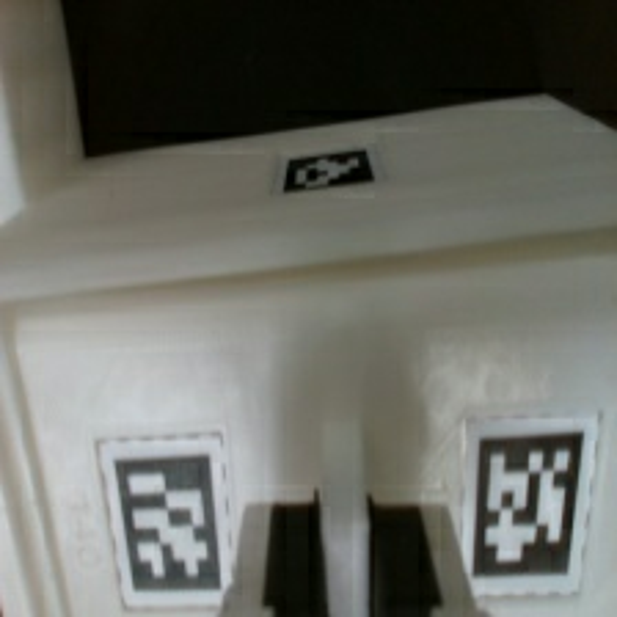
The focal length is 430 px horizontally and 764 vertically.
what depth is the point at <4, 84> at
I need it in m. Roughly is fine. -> 0.10 meters
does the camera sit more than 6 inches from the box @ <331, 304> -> Nope
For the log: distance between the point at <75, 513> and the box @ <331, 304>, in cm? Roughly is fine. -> 6 centimeters
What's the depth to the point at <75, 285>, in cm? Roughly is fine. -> 8 centimeters
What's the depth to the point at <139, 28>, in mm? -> 124 millimeters
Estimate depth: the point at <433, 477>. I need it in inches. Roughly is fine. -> 3 inches
